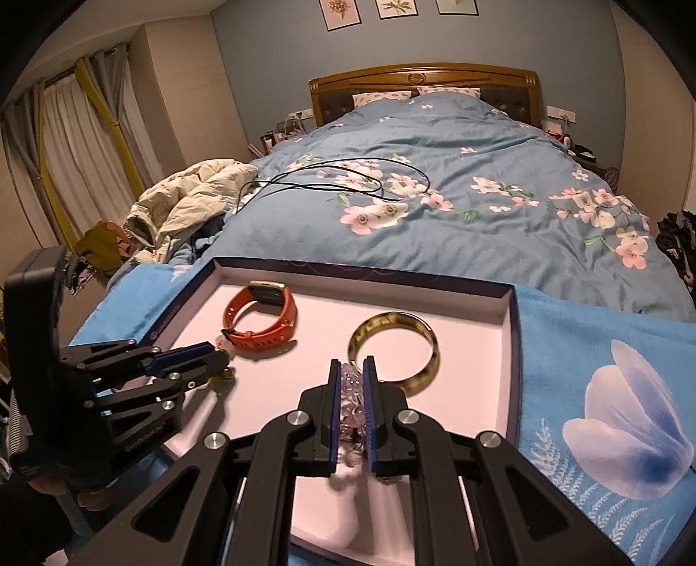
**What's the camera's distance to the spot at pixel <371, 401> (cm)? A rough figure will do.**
about 8 cm

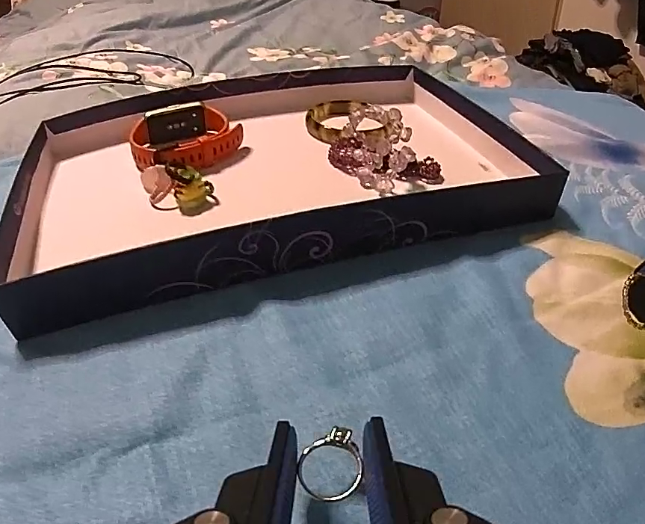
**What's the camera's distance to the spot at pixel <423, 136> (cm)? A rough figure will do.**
about 32 cm

